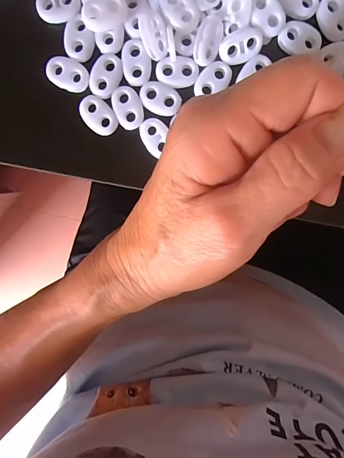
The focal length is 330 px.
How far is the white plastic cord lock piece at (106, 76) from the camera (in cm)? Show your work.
Edge pixels: (106, 54), (106, 99)
Physical span ≈ 2.4 cm
Span in the image = 99 − 54 = 45 px
Distance from the camera = focal length × physical span ÷ span in the image = 330 × 2.4 ÷ 45 = 17.6 cm
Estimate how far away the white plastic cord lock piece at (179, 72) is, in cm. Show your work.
Edge pixels: (155, 72), (199, 72)
Physical span ≈ 2.3 cm
Span in the image = 199 − 155 = 44 px
Distance from the camera = focal length × physical span ÷ span in the image = 330 × 2.3 ÷ 44 = 17.2 cm
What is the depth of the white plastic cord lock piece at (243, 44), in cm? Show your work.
Edge pixels: (219, 47), (262, 46)
Physical span ≈ 2.2 cm
Span in the image = √((262 − 219)² + (47 − 46)²) = 43 px
Distance from the camera = focal length × physical span ÷ span in the image = 330 × 2.2 ÷ 43 = 16.9 cm
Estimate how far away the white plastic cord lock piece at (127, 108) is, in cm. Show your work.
Edge pixels: (118, 87), (137, 128)
Physical span ≈ 2.4 cm
Span in the image = √((137 − 118)² + (128 − 87)²) = 45 px
Distance from the camera = focal length × physical span ÷ span in the image = 330 × 2.4 ÷ 45 = 17.6 cm
